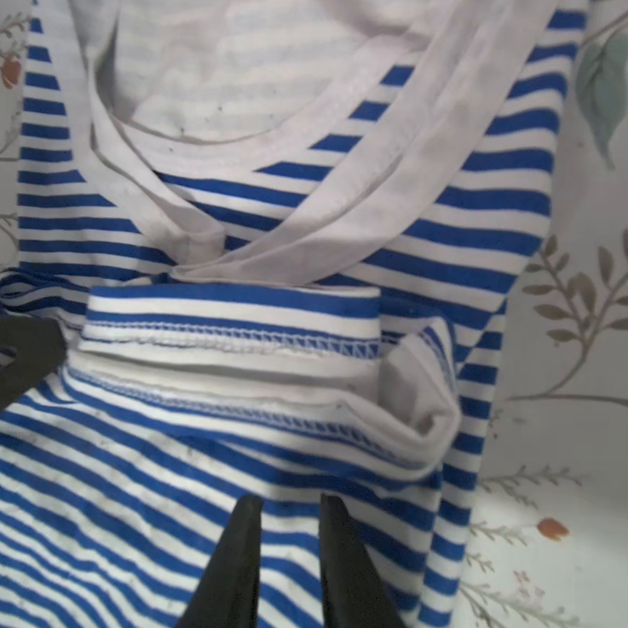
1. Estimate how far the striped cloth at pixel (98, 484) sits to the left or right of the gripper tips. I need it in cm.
7.4 cm to the left
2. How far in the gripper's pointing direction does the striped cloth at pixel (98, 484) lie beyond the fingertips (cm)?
3.5 cm
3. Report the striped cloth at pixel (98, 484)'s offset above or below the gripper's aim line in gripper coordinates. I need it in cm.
3.0 cm down
